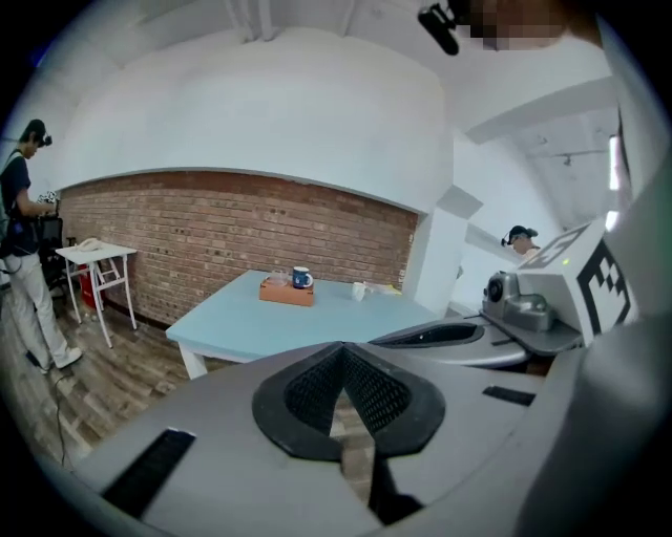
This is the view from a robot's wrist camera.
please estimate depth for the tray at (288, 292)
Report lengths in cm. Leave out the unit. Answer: 68.2
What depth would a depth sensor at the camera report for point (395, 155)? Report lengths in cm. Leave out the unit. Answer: 95.8
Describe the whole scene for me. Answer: A wide, fisheye view shows a room with a wood-look floor and a wall that is white above and brick below. A light blue table holds a few small items, and a person stands near a white table on the left. Grey and black gripper parts fill the foreground.
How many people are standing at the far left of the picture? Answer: There is one person at the far left.
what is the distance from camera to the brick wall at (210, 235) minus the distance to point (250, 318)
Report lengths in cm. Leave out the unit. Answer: 45.3
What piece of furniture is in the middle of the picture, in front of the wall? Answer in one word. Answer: Table
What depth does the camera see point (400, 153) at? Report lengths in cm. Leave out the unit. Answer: 96.0
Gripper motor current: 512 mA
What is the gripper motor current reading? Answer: 512 mA
